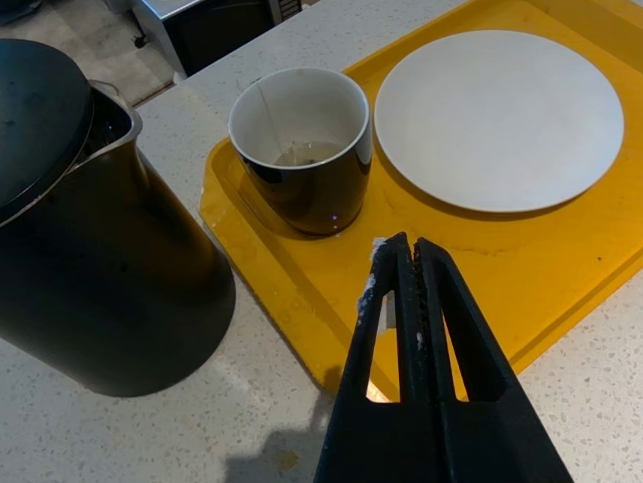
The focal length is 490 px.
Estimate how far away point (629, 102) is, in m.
0.425
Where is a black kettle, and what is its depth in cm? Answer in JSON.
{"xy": [46, 243], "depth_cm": 20.0}
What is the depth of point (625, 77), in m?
0.439
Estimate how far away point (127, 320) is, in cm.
26.1
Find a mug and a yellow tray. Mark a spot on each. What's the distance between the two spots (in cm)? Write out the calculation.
Mug: at (300, 125), depth ≈ 34.9 cm
Yellow tray: at (544, 260), depth ≈ 35.5 cm
Offset across the image ≈ 20.1 cm
Depth offset = 35.5 - 34.9 = 0.6 cm
Straight-line distance = √(offset across the image² + depth offset²) = √(20.1² + 0.6²) = 20.1 cm
